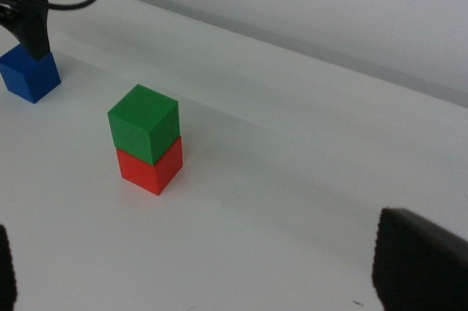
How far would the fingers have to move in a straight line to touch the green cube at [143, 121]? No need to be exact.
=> ~13 inches
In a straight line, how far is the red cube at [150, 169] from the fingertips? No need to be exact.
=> ~14 inches
